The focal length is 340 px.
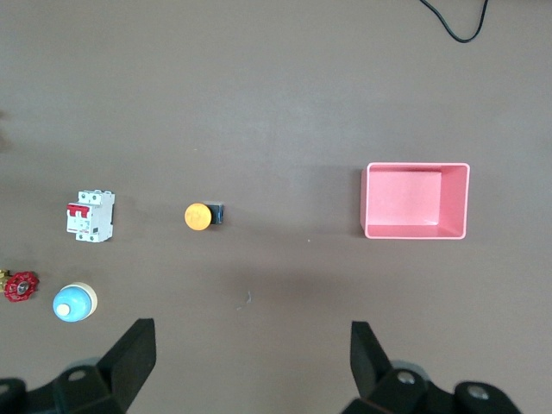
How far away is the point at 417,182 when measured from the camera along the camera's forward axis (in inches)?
21.19

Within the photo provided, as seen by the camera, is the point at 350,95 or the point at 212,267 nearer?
the point at 350,95

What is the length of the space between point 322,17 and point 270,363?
1.893 ft

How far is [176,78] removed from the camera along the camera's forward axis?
20.96 inches

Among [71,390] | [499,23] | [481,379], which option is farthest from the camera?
[481,379]

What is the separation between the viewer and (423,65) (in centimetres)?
51.9

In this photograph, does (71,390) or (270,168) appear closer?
(71,390)

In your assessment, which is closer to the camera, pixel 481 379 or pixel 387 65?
pixel 387 65

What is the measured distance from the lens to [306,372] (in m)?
0.58

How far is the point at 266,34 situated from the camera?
1.710 feet

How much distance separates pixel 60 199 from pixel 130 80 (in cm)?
23.2

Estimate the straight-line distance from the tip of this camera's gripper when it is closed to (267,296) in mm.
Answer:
413

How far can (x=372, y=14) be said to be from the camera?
0.51 m

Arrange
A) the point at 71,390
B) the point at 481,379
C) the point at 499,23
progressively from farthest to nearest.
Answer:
the point at 481,379
the point at 499,23
the point at 71,390

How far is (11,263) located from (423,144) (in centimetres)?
72.3

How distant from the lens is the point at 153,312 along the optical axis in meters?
0.58

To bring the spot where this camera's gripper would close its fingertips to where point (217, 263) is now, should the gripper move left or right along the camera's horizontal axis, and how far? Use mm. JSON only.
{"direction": "left", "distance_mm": 91}

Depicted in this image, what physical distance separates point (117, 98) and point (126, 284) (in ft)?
1.02

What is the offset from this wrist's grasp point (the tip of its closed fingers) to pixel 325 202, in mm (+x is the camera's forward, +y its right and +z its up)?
(383, 88, 70)

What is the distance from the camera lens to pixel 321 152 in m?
0.54

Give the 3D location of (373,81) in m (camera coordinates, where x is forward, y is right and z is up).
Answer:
(0.524, 0.150, 0.200)

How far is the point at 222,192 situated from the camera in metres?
0.55

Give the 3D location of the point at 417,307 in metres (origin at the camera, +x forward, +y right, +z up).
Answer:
(0.561, 0.236, -0.167)

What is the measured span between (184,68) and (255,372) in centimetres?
52.5

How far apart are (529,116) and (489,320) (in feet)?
1.11

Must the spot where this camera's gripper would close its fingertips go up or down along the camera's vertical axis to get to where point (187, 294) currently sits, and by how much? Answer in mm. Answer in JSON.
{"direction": "down", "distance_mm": 88}

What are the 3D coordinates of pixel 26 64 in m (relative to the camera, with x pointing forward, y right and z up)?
(0.537, -0.409, 0.234)
